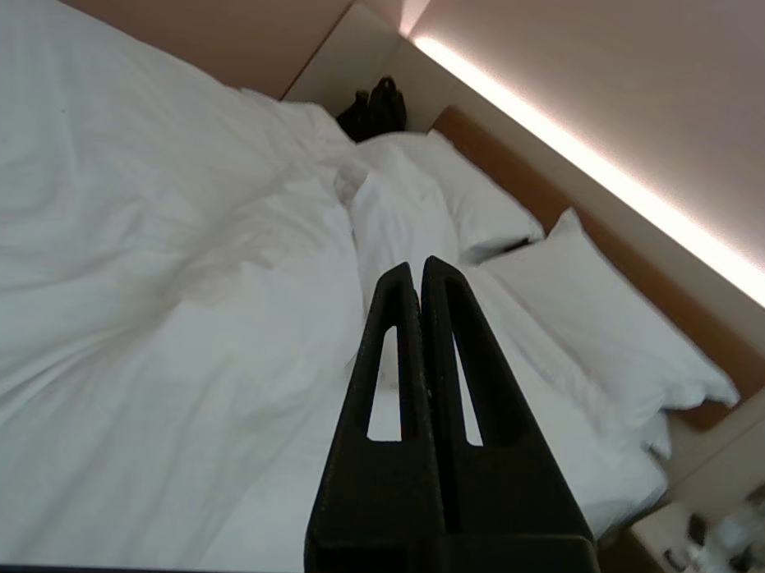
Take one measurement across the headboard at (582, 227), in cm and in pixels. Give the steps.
True span ≈ 162.7 cm
Edge pixels: (447, 107), (761, 388)
Apparent span = √((761 − 447)² + (388 − 107)²) = 421 px
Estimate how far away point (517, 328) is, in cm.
155.5
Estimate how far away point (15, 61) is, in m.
1.043
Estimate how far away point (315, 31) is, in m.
2.533
